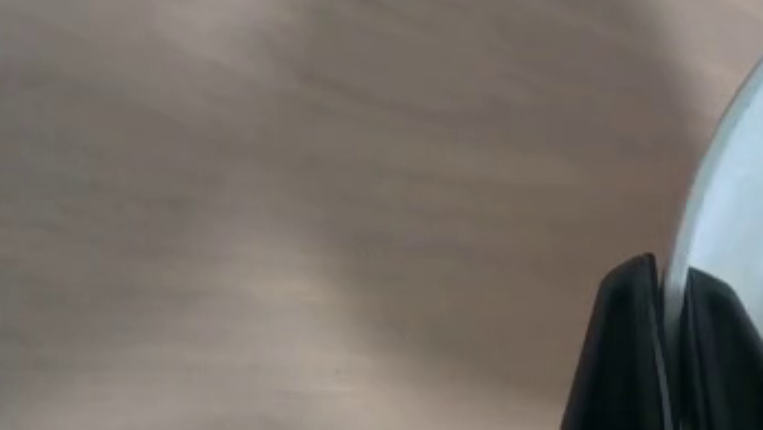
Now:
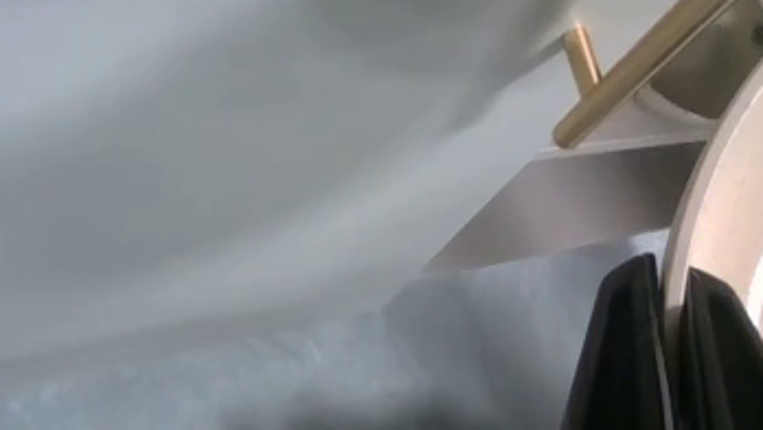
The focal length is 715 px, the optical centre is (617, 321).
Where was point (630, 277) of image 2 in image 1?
on the gripper
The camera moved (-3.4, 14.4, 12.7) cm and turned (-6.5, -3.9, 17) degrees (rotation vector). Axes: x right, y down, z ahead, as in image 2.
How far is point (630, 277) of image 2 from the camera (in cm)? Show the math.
In image 1: it moves with the camera, so can't triangulate
Depth by eye: about 10.6 cm
